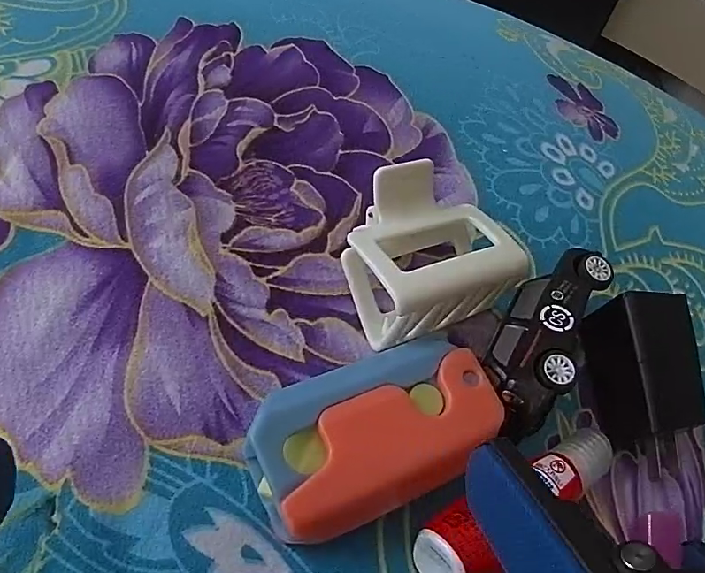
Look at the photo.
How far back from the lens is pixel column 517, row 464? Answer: About 4.0 inches.
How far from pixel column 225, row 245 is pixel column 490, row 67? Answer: Roughly 7.0 inches in a straight line.
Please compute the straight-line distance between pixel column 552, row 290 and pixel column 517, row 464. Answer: approx 3.1 inches
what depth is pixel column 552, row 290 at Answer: It's about 6.6 inches away.
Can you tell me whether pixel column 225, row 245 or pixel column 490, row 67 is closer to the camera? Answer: It looks like pixel column 225, row 245 is nearer.
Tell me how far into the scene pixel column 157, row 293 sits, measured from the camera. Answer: About 6.1 inches from the camera.
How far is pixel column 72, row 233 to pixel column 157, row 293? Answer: Somewhere around 1.4 inches.
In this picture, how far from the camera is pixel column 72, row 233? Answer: 6.2 inches, roughly.
